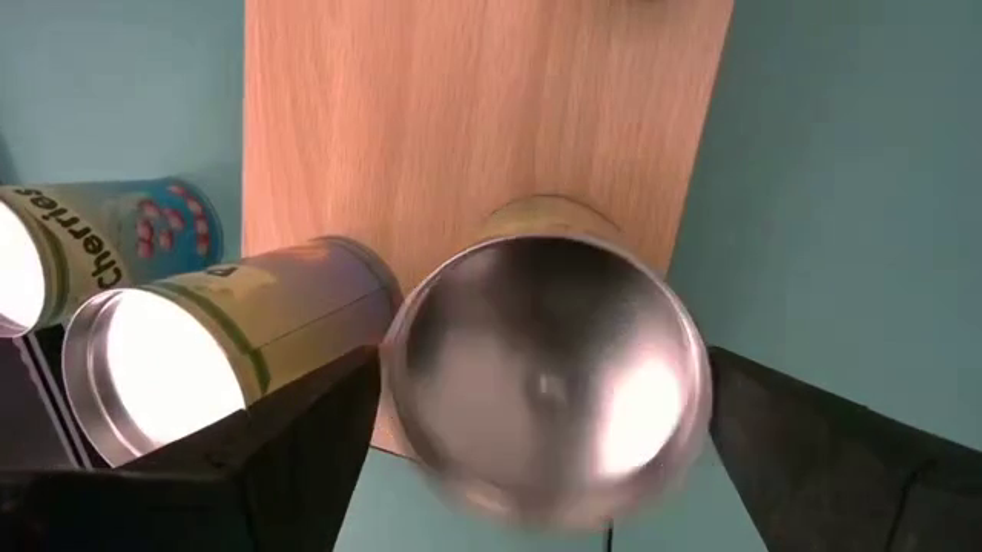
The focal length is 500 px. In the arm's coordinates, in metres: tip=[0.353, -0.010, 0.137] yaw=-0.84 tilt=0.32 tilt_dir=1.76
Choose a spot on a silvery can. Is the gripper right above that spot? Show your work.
Silvery can: pixel (547, 365)
Where the gripper would land: (546, 358)
Offset right in the picture: about 0.000 m
Offset up in the picture: about -0.001 m
Picture right, in the arm's axes = (cos(yaw), sin(yaw)) = (cos(-0.84), sin(-0.84)) = (0.667, -0.745)
Picture up, in the arm's axes = (-sin(yaw), cos(yaw)) = (0.745, 0.667)
Move = offset right * picture right + offset up * picture up = 0.000 * (0.667, -0.745) + (-0.001) * (0.745, 0.667) = (-0.001, -0.001) m
Target = tip + move = (0.353, -0.010) + (-0.001, -0.001) = (0.352, -0.011) m
Length of the move = sqrt((-0.001)^2 + (-0.001)^2) = 0.001 m
Lined up (within 0.02 m)? 0.001 < 0.02, so yes
